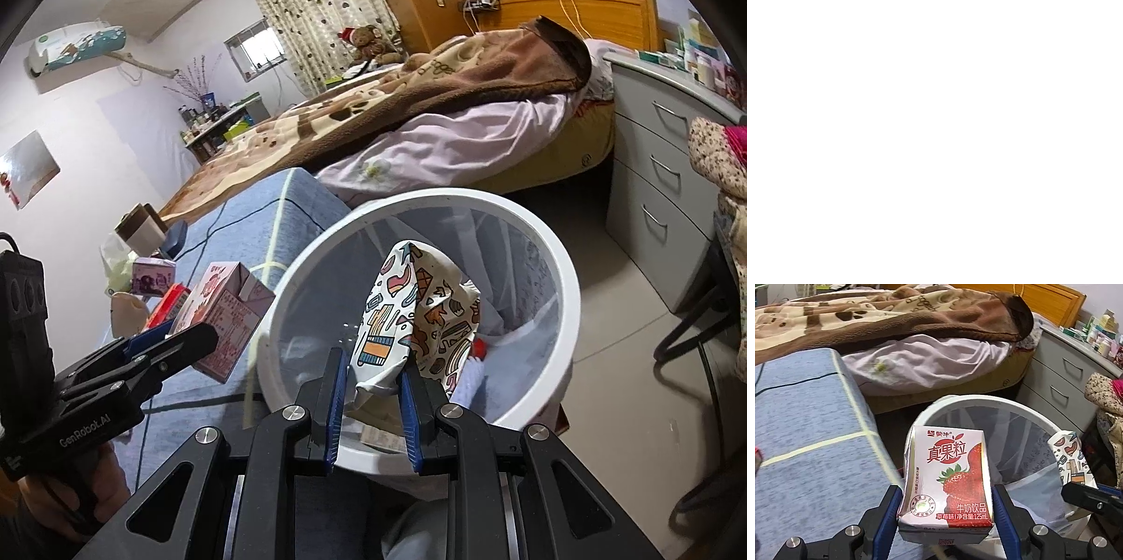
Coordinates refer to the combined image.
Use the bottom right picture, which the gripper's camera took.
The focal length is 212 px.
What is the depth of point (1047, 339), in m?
0.761
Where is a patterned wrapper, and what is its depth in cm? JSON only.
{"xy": [1070, 459], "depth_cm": 17.2}
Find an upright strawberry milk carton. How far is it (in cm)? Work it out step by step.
Position in the image: (947, 481)
Edge pixels: (905, 484), (990, 487)
Apparent size = sqrt((990 - 905)**2 + (487 - 484)**2) = 85 px
True size ~ 4.8 cm
Distance = focal length * true size / apparent size = 212 * 4.8 / 85 = 12.0 cm
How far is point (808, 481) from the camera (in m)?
0.169
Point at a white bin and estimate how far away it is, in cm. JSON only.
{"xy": [1019, 407], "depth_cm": 31.9}
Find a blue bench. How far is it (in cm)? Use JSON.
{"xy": [806, 441], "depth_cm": 20.0}
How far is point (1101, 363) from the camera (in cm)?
59.9
